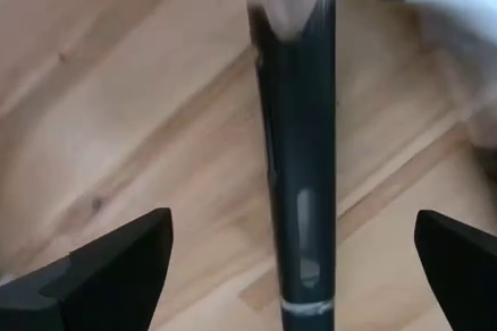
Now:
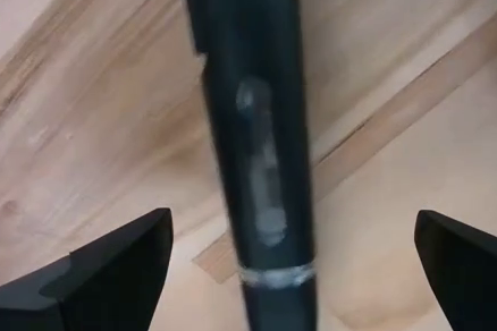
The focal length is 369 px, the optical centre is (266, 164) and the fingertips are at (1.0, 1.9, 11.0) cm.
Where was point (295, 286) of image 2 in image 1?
[324, 314]
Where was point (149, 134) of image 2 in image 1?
[216, 207]
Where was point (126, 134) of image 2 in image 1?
[201, 206]
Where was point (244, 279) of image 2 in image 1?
[285, 310]
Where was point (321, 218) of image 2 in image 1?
[339, 258]
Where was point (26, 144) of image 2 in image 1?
[126, 216]
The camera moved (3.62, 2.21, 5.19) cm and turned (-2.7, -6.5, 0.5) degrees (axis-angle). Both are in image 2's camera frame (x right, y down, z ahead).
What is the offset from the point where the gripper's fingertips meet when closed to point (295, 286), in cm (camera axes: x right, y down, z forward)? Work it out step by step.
Match in image 1: (324, 314)
Lens distortion: small
With the camera's turn undone = (324, 314) rotated by (2.7, 6.5, -0.5) degrees = (368, 297)
Parallax in x = 368 - 295 = 73 px
Pixels from centre = 368 - 266 = 102 px
Depth = (focal length * move right - pixels from centre * move ahead) / parallax = (369 * 3.62 - 102 * 5.19) / 73 = (1335.78 - 529.38) / 73 = 806.4 / 73 = 11.0 cm
Right of the camera = (x - centre x) * depth / focal length = (295 - 266) * 11.0 / 369 = 0.9 cm
Down from the camera = (y - centre y) * depth / focal length = (286 - 164) * 11.0 / 369 = 3.6 cm
Offset = (right, down, depth) - fingertips = (0.9, 3.6, 11.0) - (1.0, 1.9, 11.0) = (-0.1, 1.7, 0.0) cm
Would closing now pinch that exact spot? maybe
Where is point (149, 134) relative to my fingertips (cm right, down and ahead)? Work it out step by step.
Match in image 1: (216, 207)
Lens distortion: small
With the camera's turn undone = (216, 207) rotated by (2.7, 6.5, -0.5) degrees = (259, 189)
Parallax in x = 259 - 149 = 110 px
Pixels from centre = 259 - 266 = -7 px
Depth = (focal length * move right - pixels from centre * move ahead) / parallax = (369 * 3.62 - (-7) * 5.19) / 110 = (1335.78 - (-36.33)) / 110 = 1372.11 / 110 = 12.5 cm
Right of the camera = (x - centre x) * depth / focal length = (149 - 266) * 12.5 / 369 = -4.0 cm
Down from the camera = (y - centre y) * depth / focal length = (134 - 164) * 12.5 / 369 = -1.0 cm
Offset = (right, down, depth) - fingertips = (-4.0, -1.0, 12.5) - (1.0, 1.9, 11.0) = (-5.0, -2.9, 1.5) cm
Would closing now pinch that exact spot? no
